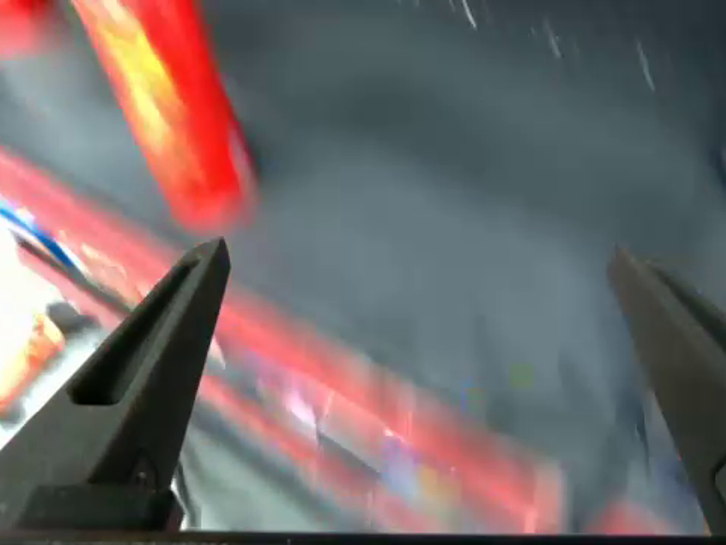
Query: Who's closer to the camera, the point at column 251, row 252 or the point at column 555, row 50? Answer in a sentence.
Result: The point at column 251, row 252 is the nearer one.
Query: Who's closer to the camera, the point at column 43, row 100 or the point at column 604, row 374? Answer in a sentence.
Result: The point at column 604, row 374 is the nearer one.
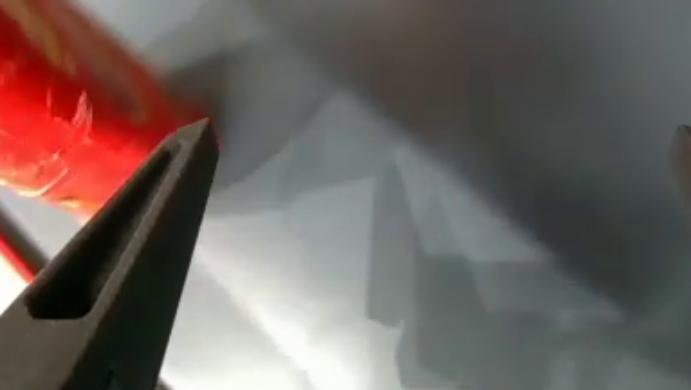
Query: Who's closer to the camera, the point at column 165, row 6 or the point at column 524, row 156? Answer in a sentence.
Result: The point at column 524, row 156 is the nearer one.
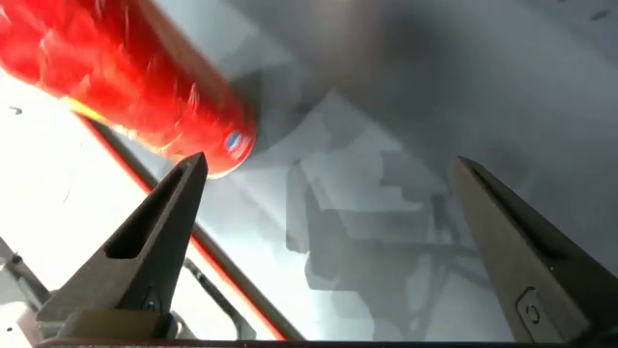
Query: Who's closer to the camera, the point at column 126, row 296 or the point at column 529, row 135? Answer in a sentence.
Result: The point at column 126, row 296 is the nearer one.
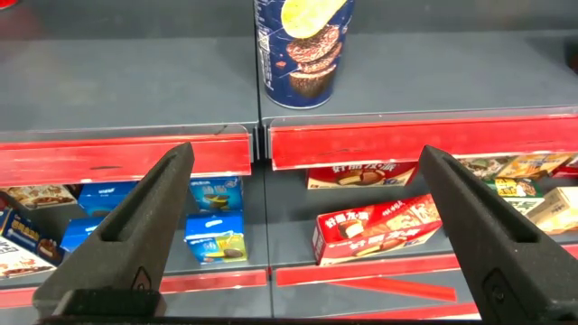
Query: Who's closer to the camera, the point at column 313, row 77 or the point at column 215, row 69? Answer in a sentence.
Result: The point at column 313, row 77 is the nearer one.
